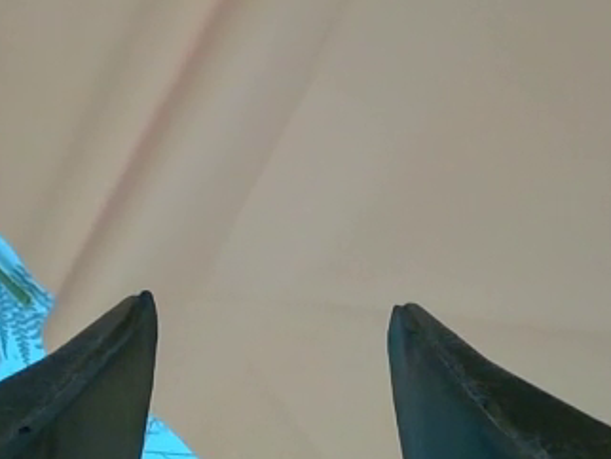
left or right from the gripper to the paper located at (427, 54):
right
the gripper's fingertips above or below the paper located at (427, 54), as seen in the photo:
below
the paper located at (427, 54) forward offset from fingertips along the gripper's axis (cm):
15.3
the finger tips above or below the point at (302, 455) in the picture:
above
